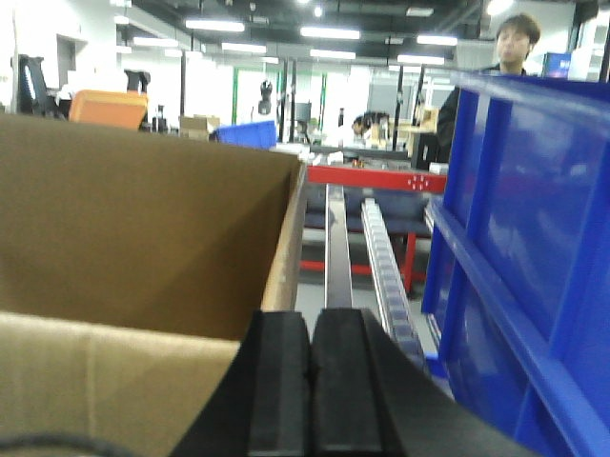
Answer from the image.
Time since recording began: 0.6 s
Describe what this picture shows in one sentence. A black gripper points into a brightly lit indoor workspace, with an open cardboard box on the left, a large blue container on the right and a person standing behind it.
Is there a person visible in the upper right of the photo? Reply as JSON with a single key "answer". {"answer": "yes"}
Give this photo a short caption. Gripper between cardboard box and blue container
whether the blue bin seen at (534, 268) is farther from the viewer than pixel (475, 379) no
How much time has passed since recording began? 0.6 s
